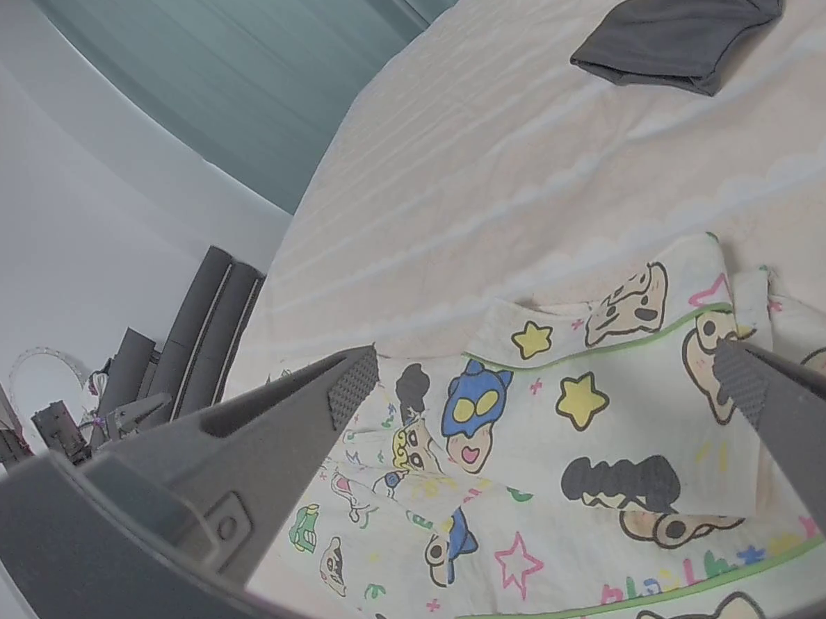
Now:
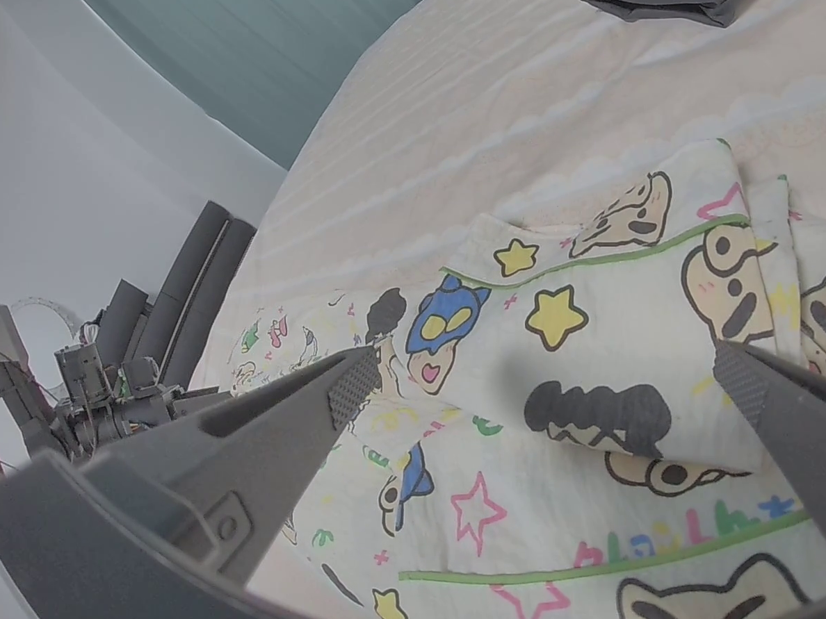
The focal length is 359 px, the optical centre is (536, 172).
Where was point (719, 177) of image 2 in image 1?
[707, 269]
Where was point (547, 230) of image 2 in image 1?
[557, 310]
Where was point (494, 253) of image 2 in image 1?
[512, 337]
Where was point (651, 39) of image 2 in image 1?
[642, 109]
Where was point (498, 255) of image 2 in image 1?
[516, 338]
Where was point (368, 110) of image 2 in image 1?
[368, 161]
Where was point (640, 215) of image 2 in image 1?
[643, 302]
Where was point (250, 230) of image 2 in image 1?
[255, 275]
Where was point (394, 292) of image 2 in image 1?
[417, 367]
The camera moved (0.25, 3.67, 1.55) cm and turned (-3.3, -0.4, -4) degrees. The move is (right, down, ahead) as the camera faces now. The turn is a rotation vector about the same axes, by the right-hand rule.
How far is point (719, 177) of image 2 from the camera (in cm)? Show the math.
Same point in image 1: (707, 269)
Lens distortion: too large to triangulate
Depth ≈ 11.8 cm
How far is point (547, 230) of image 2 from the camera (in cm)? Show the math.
Same point in image 1: (557, 310)
Lens distortion: small
With the camera's turn undone = (557, 310) rotated by (3.3, 0.4, 4) degrees = (550, 288)
Disparity in y = 288 - 230 = 58 px
Pixels from centre = 288 - 172 = 116 px
Depth = (focal length * move down - pixels from centre * move ahead) / disparity = (359 * 3.67 - 116 * 1.55) / 58 = (1317.53 - 179.8) / 58 = 1137.73 / 58 = 19.6 cm
